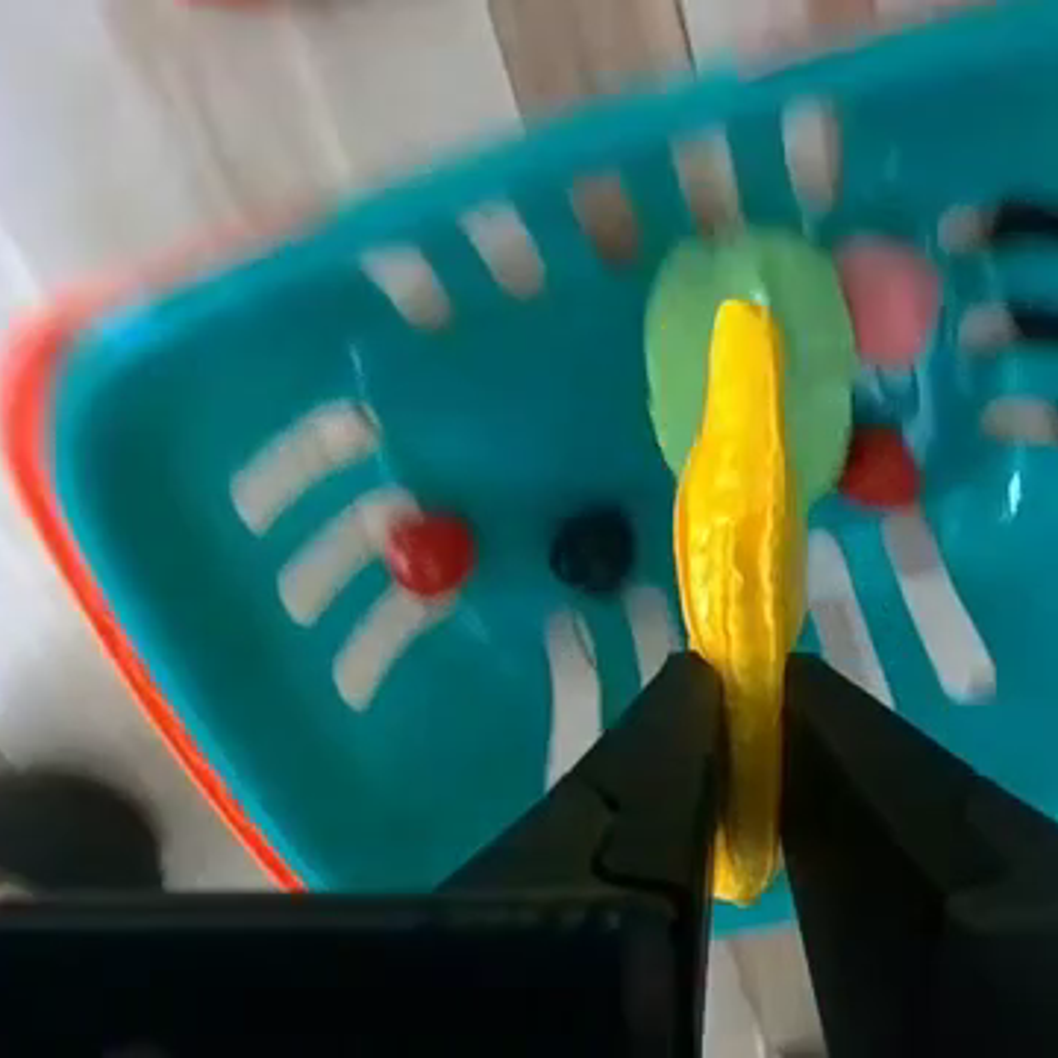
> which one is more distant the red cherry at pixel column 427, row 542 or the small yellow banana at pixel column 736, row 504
the red cherry
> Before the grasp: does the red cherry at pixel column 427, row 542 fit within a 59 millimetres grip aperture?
yes
